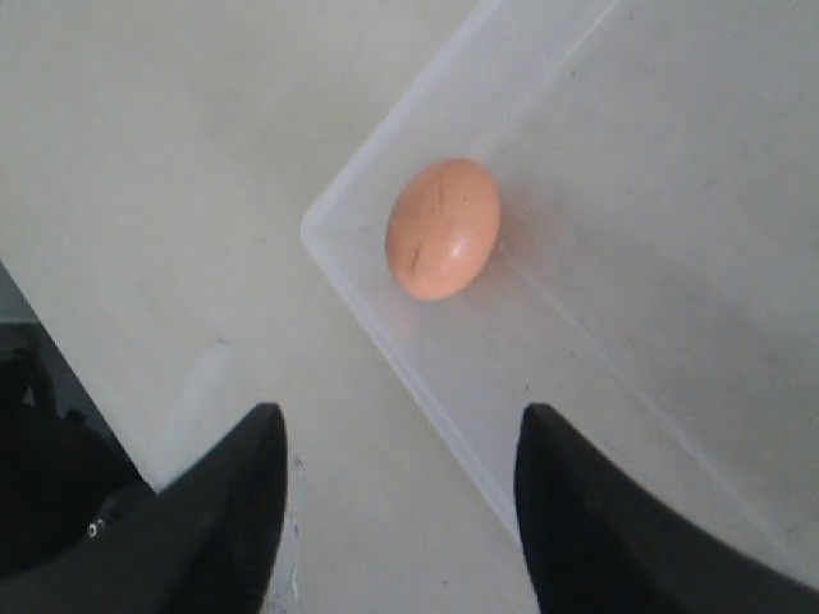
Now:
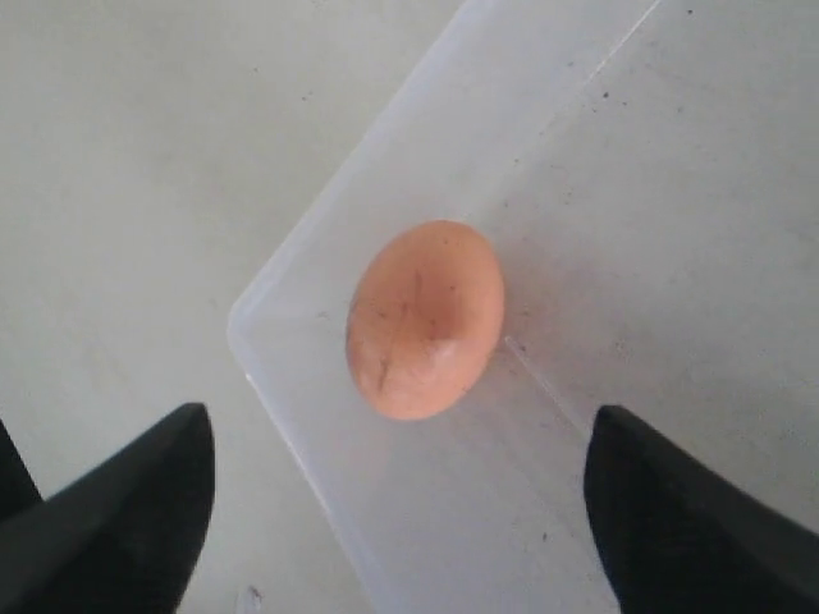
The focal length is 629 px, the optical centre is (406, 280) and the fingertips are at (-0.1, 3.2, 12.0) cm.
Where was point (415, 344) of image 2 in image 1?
[438, 238]
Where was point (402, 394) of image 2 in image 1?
[426, 277]
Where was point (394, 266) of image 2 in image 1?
[424, 186]
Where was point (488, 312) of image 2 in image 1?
[489, 218]
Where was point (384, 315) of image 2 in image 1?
[417, 218]
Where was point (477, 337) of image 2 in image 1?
[482, 235]
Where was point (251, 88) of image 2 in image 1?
[296, 72]
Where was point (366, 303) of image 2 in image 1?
[403, 211]
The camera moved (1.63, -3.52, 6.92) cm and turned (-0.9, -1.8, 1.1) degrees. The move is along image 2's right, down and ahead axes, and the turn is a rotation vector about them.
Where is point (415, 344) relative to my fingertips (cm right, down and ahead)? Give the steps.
Match in image 1: (438, 238)
Lens distortion: small
With the camera's turn undone = (438, 238) rotated by (0.9, 1.8, -1.1) degrees = (457, 227)
Disparity in y = 227 - 344 = -117 px
Pixels from centre = 227 - 280 = -53 px
Depth = (focal length * move down - pixels from centre * move ahead) / disparity = (629 * (-3.52) - (-53) * 6.92) / (-117) = (-2214.08 - (-366.76)) / (-117) = -1847.32 / (-117) = 15.8 cm
Right of the camera = (x - centre x) * depth / focal length = (415 - 406) * 15.8 / 629 = 0.2 cm
Down from the camera = (y - centre y) * depth / focal length = (344 - 280) * 15.8 / 629 = 1.6 cm
From the fingertips = (right, down, depth) - fingertips = (0.2, 1.6, 15.8) - (-0.1, 3.2, 12.0) = (0.3, -1.6, 3.8) cm
Would the fingertips close on that exact spot? no
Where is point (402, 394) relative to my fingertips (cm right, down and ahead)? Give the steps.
Match in image 1: (426, 277)
Lens distortion: small
With the camera's turn undone = (426, 277) rotated by (0.9, 1.8, -1.1) degrees = (446, 267)
Disparity in y = 267 - 394 = -127 px
Pixels from centre = 267 - 280 = -13 px
Depth = (focal length * move down - pixels from centre * move ahead) / disparity = (629 * (-3.52) - (-13) * 6.92) / (-127) = (-2214.08 - (-89.96)) / (-127) = -2124.12 / (-127) = 16.7 cm
Right of the camera = (x - centre x) * depth / focal length = (402 - 406) * 16.7 / 629 = -0.1 cm
Down from the camera = (y - centre y) * depth / focal length = (394 - 280) * 16.7 / 629 = 3.0 cm
From the fingertips = (right, down, depth) - fingertips = (-0.1, 3.0, 16.7) - (-0.1, 3.2, 12.0) = (0.0, -0.2, 4.7) cm
Would the fingertips close on that exact spot? no
